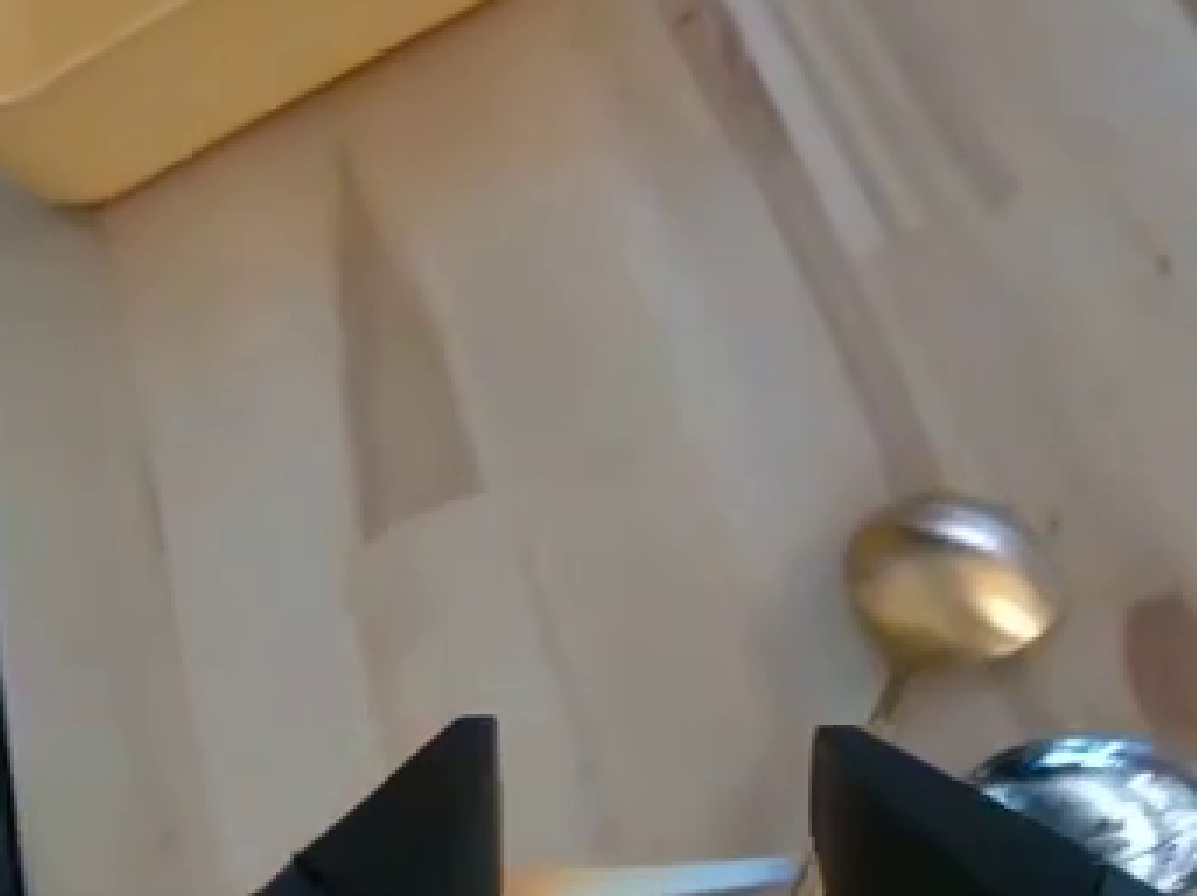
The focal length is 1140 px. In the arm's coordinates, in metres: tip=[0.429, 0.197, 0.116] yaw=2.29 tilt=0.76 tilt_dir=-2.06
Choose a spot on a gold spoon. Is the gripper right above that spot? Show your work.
Gold spoon: at (950, 575)
Going straight down, the gripper lands at: (834, 867)
Offset right in the image ≈ 0.028 m
Offset up in the image ≈ 0.053 m
Image right, in the arm's axes = (cos(yaw), sin(yaw)) = (cos(2.29), sin(2.29)) = (-0.659, 0.752)
Image up, in the arm's axes = (-sin(yaw), cos(yaw)) = (-0.752, -0.659)
Move = offset right × image right + offset up × image up = 0.028 × (-0.659, 0.752) + 0.053 × (-0.752, -0.659) = (-0.058, -0.014) m
New position = tip + move = (0.429, 0.197) + (-0.058, -0.014) = (0.371, 0.183) m
Distance to move = √((-0.058)² + (-0.014)²) = 0.060 m
Lined up (within 0.02 m)? 0.060 ≥ 0.02, so no
